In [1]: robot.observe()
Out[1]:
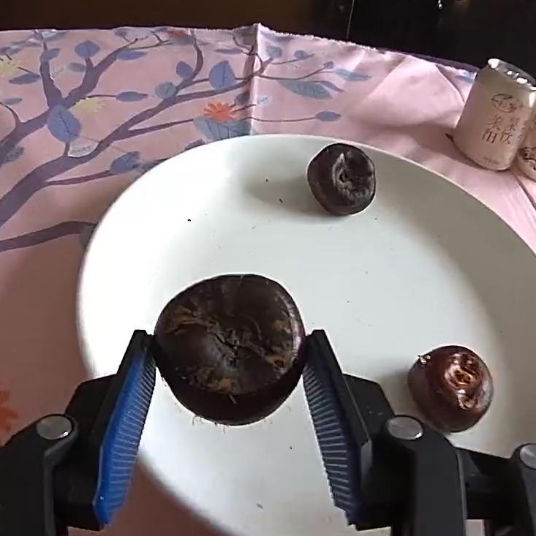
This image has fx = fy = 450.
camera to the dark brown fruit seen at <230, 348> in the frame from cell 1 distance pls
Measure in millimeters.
111 millimetres
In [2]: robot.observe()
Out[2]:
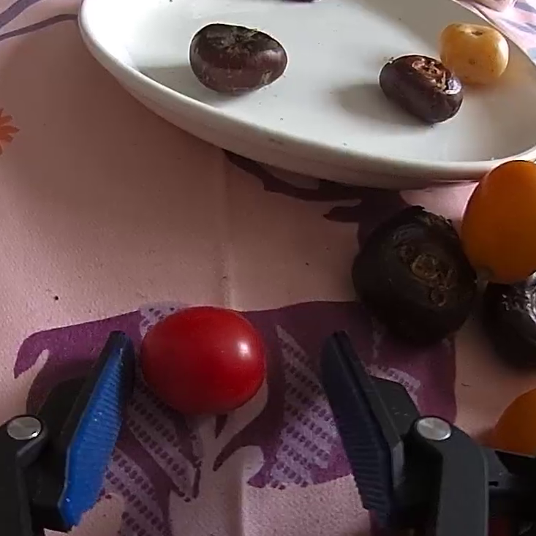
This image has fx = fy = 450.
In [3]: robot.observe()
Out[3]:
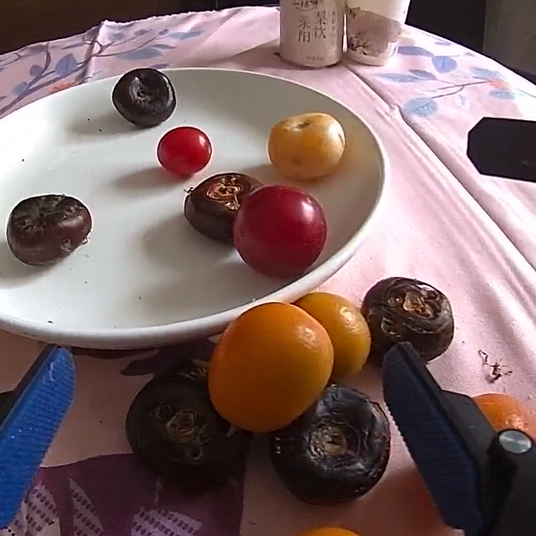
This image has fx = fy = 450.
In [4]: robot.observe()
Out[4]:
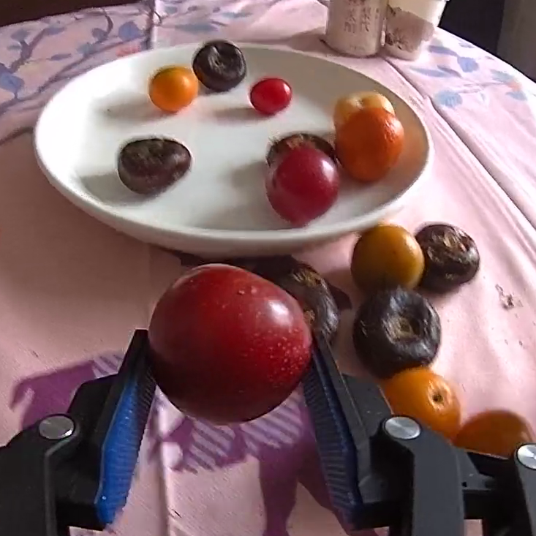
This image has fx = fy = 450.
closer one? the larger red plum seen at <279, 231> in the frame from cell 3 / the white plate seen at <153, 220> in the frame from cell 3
the larger red plum
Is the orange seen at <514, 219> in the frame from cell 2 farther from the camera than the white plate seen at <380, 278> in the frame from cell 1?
no
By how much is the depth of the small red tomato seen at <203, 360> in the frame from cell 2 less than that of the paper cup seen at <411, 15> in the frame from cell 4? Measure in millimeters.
320 millimetres
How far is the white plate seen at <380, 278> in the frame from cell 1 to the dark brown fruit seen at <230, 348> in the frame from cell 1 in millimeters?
156 millimetres
